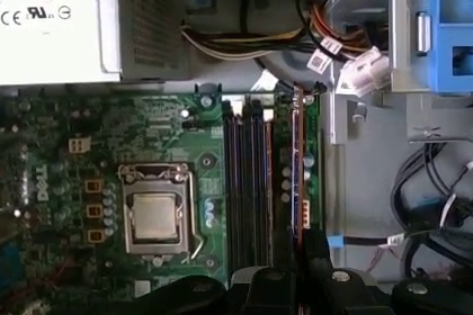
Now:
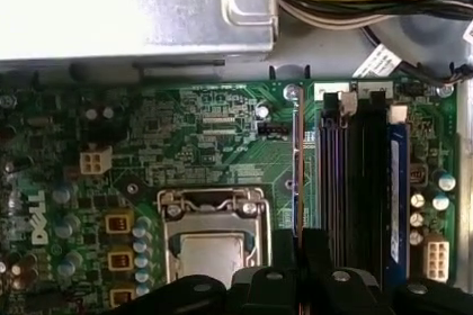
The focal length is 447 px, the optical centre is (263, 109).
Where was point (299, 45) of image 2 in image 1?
[214, 70]
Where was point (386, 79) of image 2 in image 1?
[270, 92]
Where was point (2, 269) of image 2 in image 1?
[18, 214]
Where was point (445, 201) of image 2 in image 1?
[307, 174]
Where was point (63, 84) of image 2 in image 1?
[59, 95]
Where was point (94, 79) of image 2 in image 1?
[79, 91]
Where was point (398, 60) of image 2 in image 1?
[276, 79]
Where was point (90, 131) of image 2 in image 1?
[76, 125]
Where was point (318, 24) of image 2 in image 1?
[221, 57]
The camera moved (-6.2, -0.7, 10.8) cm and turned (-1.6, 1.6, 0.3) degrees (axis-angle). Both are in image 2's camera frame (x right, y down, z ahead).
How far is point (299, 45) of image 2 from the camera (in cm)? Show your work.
Same point in image 1: (214, 70)
Lens distortion: small
Without the rotation = (214, 70) rotated by (1.6, -1.6, -0.3) degrees = (201, 58)
Shift in x = 201 − 299 = -98 px
Pixels from centre = 201 − 263 = -62 px
Depth = (focal length × move right − pixels from centre × move ahead) ÷ shift = (447 × (-6.2) − (-62) × 10.8) ÷ (-98) = (-2771.4 − (-669.6)) ÷ (-98) = -2101.8 ÷ (-98) = 21.4 cm
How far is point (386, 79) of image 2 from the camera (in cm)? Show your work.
Same point in image 1: (270, 92)
Lens distortion: small
Without the rotation = (270, 92) rotated by (1.6, -1.6, -0.3) degrees = (257, 79)
Shift in x = 257 − 386 = -129 px
Pixels from centre = 257 − 263 = -6 px
Depth = (focal length × move right − pixels from centre × move ahead) ÷ shift = (447 × (-6.2) − (-6) × 10.8) ÷ (-129) = (-2771.4 − (-64.8)) ÷ (-129) = -2706.6 ÷ (-129) = 21.0 cm
